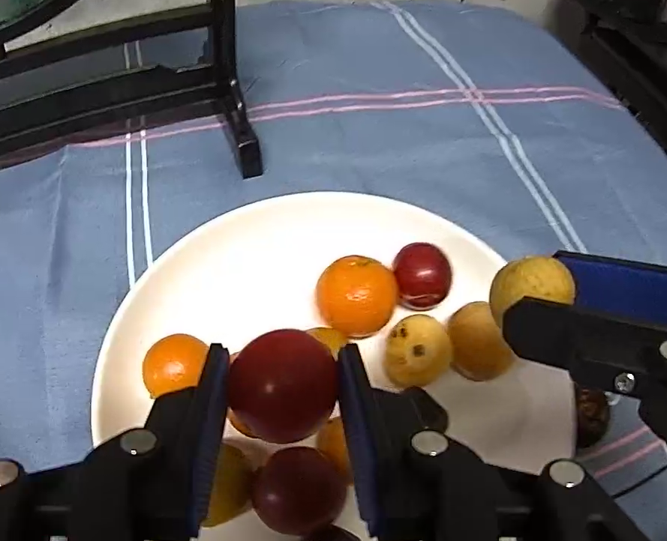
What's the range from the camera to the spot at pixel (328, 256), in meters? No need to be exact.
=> It's about 0.29 meters away.
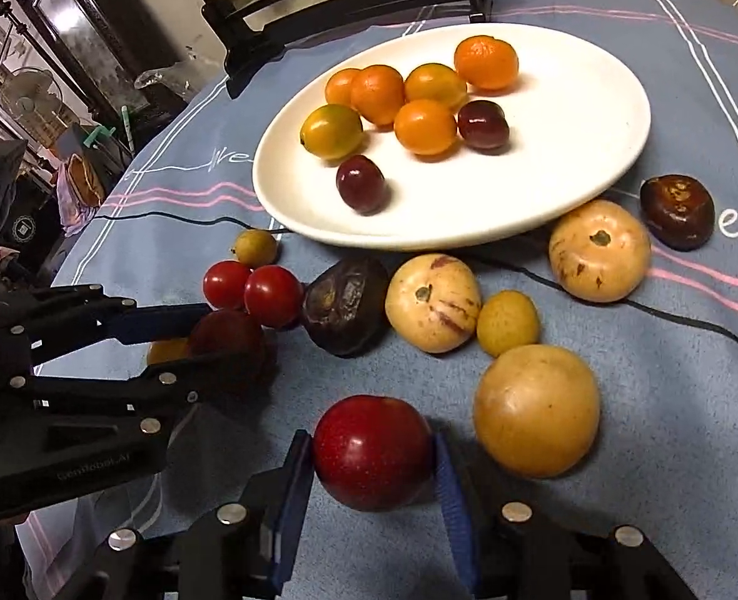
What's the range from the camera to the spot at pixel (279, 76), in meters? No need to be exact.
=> It's about 0.42 meters away.
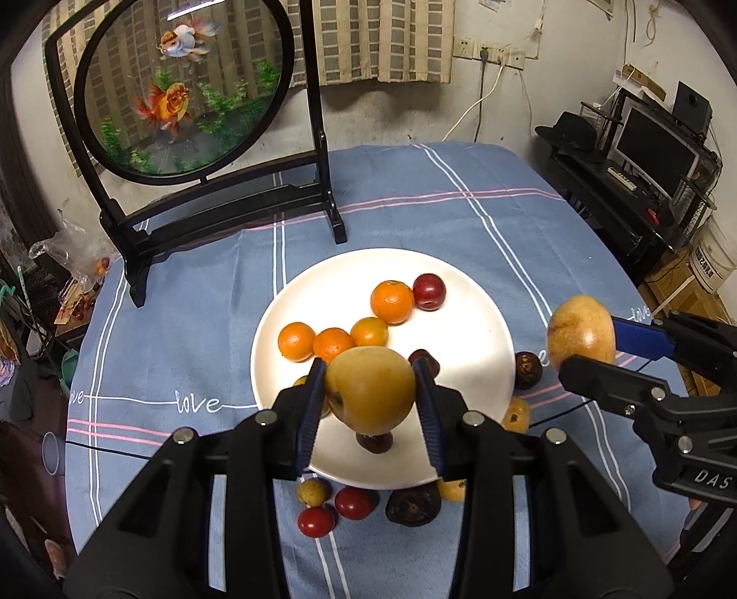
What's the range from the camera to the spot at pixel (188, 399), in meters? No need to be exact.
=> It's about 0.25 meters away.
